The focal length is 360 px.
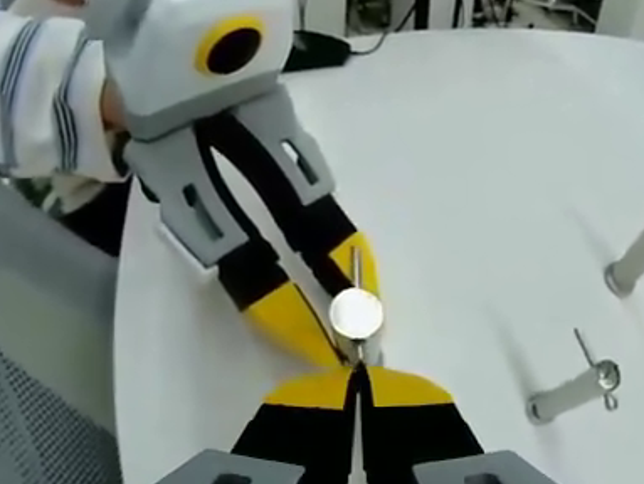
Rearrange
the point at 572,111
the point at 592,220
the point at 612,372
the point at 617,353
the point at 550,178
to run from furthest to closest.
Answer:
the point at 572,111, the point at 550,178, the point at 592,220, the point at 617,353, the point at 612,372

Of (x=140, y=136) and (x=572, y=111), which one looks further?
(x=572, y=111)

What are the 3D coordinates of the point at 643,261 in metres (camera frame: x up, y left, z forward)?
(-0.017, -0.190, 0.149)

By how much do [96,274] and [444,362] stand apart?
22.6 cm

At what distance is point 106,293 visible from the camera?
0.704ft

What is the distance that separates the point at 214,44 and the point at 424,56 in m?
0.354

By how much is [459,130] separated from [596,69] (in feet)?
1.029

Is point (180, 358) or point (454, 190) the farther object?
point (454, 190)

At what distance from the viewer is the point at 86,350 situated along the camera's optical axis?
0.605 ft

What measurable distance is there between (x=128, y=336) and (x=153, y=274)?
46mm

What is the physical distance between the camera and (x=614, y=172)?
0.773 feet

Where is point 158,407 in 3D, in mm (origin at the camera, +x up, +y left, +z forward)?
(-92, 90, 167)

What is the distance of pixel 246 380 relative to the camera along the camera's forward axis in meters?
0.175

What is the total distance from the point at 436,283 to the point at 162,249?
0.592 ft

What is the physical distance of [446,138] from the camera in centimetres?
27.3

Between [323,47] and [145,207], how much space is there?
0.260 meters

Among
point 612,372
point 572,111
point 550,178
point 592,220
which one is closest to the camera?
point 612,372

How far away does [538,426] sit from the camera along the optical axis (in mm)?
141

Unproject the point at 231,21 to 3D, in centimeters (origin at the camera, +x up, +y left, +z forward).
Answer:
(6.2, 2.7, 8.6)

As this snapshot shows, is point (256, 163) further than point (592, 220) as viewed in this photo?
No

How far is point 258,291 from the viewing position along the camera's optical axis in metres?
0.140

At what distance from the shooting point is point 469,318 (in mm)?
183

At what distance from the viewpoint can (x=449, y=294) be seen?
193 mm
